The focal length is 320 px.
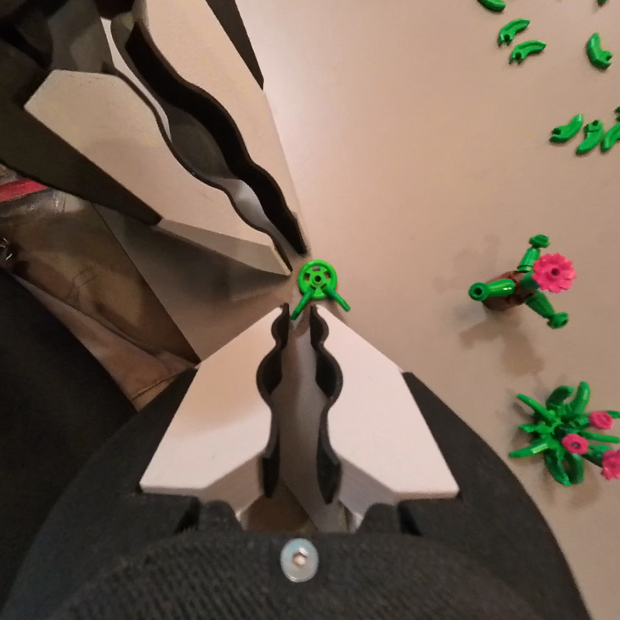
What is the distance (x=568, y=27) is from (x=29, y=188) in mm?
329

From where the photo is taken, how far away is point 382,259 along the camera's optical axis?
0.537ft

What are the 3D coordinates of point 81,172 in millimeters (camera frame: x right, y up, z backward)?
(-65, 38, -94)

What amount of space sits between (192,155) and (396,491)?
0.546ft

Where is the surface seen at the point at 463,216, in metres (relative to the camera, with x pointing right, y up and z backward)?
(0.076, 0.045, -0.168)

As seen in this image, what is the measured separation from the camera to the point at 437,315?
0.519ft

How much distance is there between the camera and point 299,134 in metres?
0.177

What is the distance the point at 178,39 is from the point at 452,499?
14.5 centimetres

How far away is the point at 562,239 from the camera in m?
0.166

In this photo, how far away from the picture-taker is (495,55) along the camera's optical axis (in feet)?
0.609

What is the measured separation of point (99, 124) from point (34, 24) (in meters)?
0.023

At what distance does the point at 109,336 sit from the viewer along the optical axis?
188mm

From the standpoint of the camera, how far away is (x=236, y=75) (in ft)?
0.392

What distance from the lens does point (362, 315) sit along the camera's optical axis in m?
0.158

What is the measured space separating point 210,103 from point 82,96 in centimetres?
3.9

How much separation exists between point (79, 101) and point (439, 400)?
12.6cm

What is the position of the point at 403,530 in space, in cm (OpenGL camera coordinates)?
(1.8, -4.2, -5.8)

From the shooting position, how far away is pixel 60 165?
9.1cm

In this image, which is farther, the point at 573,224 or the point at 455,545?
the point at 573,224
